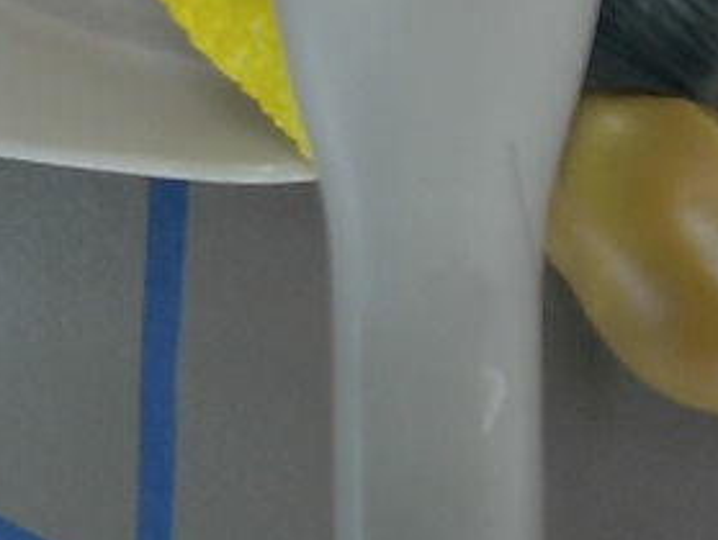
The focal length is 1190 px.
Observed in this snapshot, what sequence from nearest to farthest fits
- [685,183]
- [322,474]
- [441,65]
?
1. [441,65]
2. [685,183]
3. [322,474]

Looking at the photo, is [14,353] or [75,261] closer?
[75,261]

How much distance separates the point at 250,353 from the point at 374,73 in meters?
0.12

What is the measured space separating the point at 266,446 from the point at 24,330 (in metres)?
0.07

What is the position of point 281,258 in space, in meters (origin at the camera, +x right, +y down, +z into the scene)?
(-0.015, -0.002, 0.231)

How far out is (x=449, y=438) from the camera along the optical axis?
12.7 centimetres

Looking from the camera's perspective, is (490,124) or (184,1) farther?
(184,1)

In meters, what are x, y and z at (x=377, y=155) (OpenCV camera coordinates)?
(0.002, -0.012, 0.127)

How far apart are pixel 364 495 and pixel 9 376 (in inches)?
6.94

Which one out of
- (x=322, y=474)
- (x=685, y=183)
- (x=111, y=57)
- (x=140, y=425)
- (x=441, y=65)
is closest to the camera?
(x=441, y=65)

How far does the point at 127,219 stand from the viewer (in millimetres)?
248

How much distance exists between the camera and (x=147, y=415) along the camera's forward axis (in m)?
0.26

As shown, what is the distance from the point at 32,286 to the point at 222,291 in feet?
0.18

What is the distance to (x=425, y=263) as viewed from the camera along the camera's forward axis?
126mm

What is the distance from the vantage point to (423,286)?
0.13 meters

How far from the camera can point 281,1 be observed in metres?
0.14

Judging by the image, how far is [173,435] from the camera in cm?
26.2

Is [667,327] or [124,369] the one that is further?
[124,369]

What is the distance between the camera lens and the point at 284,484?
251 mm

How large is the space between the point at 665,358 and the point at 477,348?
0.154ft

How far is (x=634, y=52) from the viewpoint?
0.17m

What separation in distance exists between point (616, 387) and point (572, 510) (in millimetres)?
27

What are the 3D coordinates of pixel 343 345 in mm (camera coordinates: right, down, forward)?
(-2, 8, 132)
